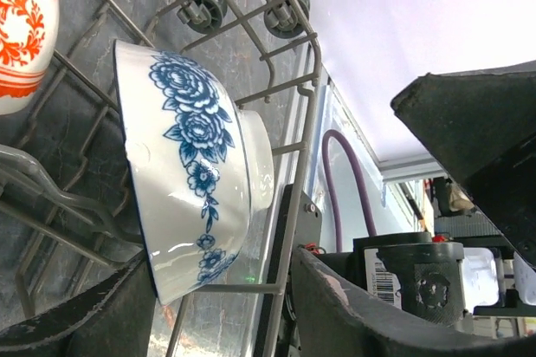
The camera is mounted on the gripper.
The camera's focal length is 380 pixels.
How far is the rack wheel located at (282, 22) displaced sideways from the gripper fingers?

39 mm to the right, roughly.

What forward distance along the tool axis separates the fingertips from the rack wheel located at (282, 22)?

169 mm in the pointing direction.

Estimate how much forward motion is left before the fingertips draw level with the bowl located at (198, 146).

15 mm.

